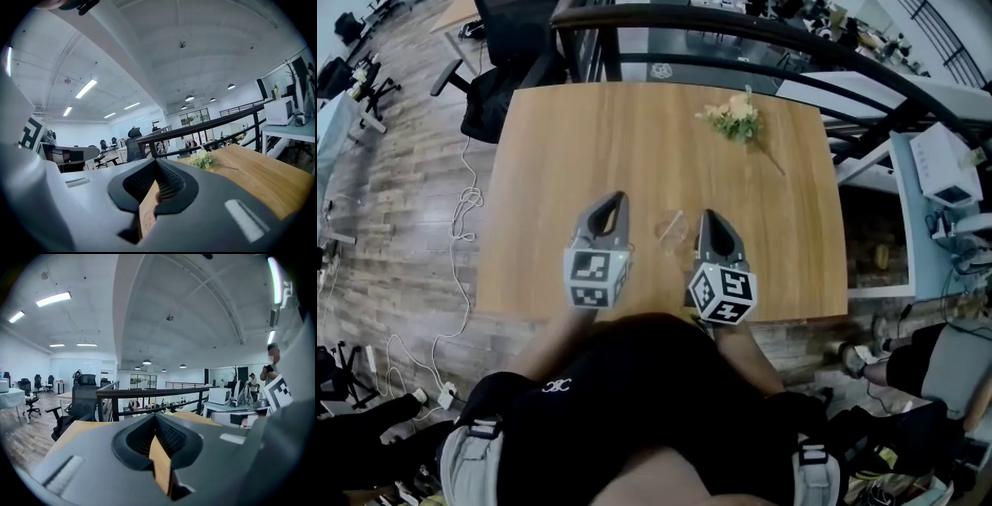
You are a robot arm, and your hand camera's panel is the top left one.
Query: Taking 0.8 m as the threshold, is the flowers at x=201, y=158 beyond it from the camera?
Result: No
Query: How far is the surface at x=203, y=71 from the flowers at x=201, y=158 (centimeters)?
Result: Around 517.7 cm
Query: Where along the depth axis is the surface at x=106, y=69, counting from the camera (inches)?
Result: Around 88.1 in
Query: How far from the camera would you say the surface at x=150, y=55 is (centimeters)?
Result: Around 221.5 cm
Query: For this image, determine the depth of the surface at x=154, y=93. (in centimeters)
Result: Around 236.9 cm
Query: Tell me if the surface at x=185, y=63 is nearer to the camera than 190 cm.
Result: No
